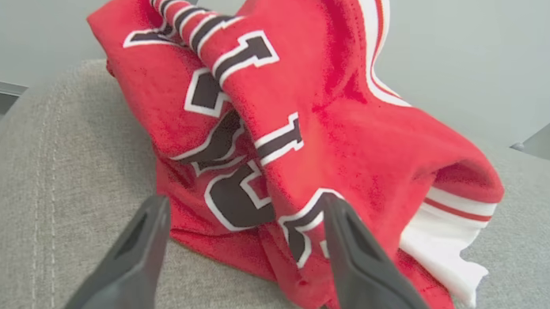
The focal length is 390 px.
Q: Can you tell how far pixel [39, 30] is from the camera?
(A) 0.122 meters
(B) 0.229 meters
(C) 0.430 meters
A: C
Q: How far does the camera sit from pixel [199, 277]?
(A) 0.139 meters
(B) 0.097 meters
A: A
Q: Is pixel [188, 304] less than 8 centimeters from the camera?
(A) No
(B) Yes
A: A
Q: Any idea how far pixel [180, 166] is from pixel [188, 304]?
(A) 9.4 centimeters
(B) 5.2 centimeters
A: B
